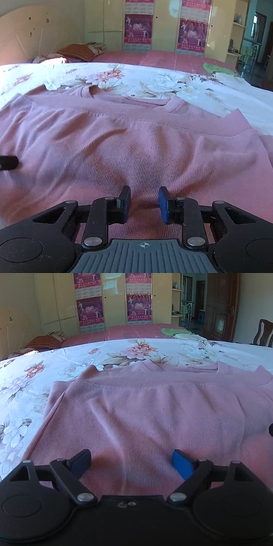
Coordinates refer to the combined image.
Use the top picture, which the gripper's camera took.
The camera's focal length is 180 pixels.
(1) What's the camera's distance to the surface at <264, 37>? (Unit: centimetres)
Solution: roughly 319.0 centimetres
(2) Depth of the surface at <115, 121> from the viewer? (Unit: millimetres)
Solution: roughly 237 millimetres
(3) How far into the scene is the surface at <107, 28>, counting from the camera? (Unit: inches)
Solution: roughly 86.4 inches
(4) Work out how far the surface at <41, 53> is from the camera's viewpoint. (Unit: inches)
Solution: roughly 56.7 inches
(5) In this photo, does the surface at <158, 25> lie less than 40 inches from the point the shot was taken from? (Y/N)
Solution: N
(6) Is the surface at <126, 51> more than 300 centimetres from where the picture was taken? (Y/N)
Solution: N
